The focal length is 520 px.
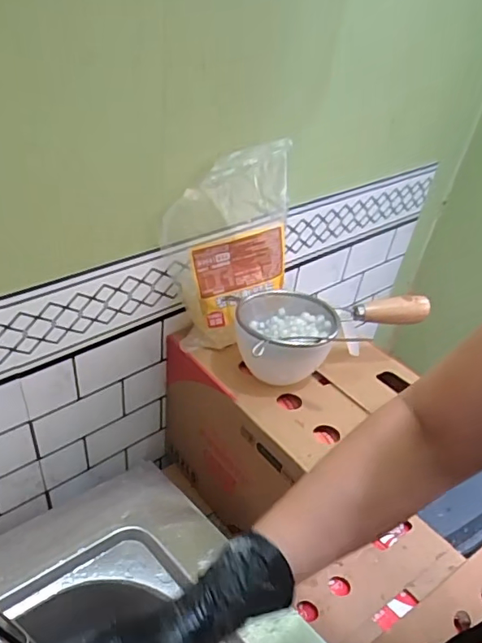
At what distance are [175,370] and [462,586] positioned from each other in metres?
0.485

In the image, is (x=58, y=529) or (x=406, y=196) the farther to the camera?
(x=406, y=196)

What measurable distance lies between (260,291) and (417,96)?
511 mm

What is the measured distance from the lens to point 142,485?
26.32 inches

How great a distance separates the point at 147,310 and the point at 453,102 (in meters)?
0.699

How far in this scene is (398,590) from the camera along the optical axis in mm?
666

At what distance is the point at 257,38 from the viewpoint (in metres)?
0.631

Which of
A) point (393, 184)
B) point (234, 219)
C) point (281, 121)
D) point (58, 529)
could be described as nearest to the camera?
point (58, 529)

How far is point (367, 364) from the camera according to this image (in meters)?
0.700

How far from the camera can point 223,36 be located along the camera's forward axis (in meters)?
0.582

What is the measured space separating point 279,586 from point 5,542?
1.230 feet

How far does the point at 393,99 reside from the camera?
957 millimetres

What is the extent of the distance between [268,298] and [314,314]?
0.200ft

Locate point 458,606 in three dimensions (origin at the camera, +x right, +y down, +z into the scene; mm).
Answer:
(283, 370, 616)

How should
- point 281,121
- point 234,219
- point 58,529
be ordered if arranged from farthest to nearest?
point 281,121, point 234,219, point 58,529

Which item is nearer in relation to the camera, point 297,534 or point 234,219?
point 297,534

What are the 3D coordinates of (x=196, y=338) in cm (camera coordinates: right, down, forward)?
(-6.2, 3.1, 69.6)

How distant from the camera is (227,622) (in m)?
0.334

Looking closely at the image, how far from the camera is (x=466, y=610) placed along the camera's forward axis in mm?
623

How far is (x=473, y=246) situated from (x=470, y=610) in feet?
2.772

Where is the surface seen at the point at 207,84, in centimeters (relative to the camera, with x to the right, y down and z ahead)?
(-3.9, -23.1, 62.8)

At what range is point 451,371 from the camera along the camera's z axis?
1.225ft

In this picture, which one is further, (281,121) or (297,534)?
(281,121)
